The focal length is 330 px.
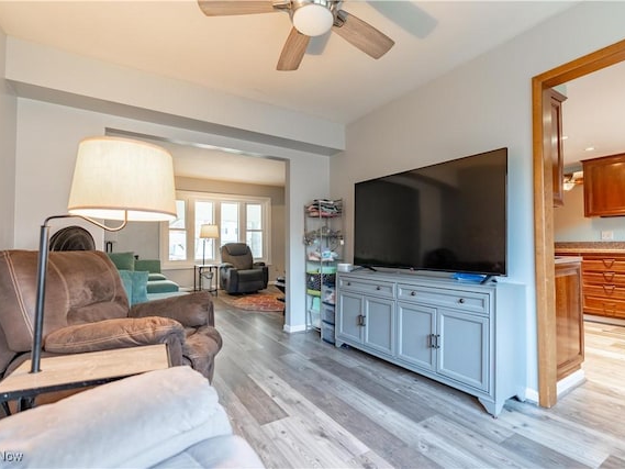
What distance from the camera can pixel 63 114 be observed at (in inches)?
108

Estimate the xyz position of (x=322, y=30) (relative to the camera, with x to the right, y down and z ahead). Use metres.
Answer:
(0.05, -1.11, 1.78)

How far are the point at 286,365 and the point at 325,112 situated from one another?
2642 millimetres

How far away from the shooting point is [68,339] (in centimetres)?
137

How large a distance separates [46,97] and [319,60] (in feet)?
7.11

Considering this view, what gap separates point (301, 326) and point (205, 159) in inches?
129

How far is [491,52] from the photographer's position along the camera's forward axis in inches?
97.5

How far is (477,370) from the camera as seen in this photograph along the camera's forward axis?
2.12m

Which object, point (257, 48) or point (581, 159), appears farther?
point (581, 159)

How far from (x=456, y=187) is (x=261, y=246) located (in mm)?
6075

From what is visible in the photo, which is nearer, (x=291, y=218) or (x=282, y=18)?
(x=282, y=18)

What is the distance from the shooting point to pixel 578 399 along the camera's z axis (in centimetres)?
223

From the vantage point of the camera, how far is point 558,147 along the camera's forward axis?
243 cm

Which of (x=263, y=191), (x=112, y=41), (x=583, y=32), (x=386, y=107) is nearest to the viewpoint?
(x=583, y=32)

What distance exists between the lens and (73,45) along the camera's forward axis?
95.7 inches

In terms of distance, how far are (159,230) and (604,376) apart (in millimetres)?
6865

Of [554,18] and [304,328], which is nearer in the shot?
[554,18]

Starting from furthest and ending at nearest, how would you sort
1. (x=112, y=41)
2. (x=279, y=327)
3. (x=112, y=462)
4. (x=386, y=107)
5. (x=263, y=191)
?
1. (x=263, y=191)
2. (x=279, y=327)
3. (x=386, y=107)
4. (x=112, y=41)
5. (x=112, y=462)

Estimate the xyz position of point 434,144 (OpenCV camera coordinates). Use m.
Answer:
(1.09, -0.80, 2.93)

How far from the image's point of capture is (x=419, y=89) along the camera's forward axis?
307cm

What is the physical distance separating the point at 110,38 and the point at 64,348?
216cm

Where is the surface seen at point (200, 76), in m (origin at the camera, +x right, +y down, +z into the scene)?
(-0.98, -1.38, 2.88)

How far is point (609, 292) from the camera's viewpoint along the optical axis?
4.32 meters
